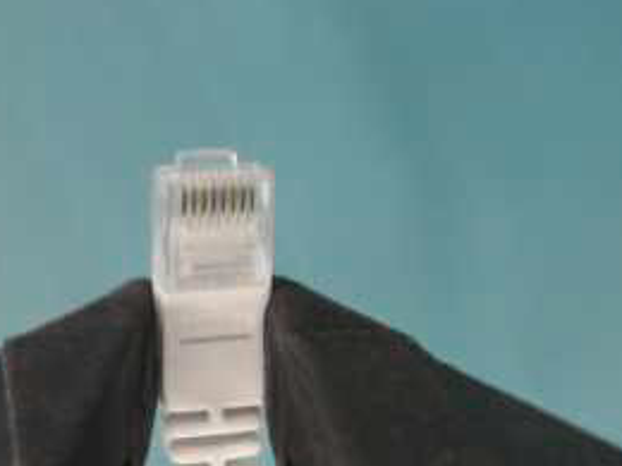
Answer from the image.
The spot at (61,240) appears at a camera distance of 22.9 centimetres.
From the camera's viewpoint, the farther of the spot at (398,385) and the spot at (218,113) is the spot at (218,113).
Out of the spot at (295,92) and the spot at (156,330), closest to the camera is the spot at (156,330).
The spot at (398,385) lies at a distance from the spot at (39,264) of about 12.9 centimetres.
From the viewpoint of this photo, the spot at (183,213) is 15.0 centimetres away.
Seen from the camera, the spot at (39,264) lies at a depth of 22.9 centimetres.
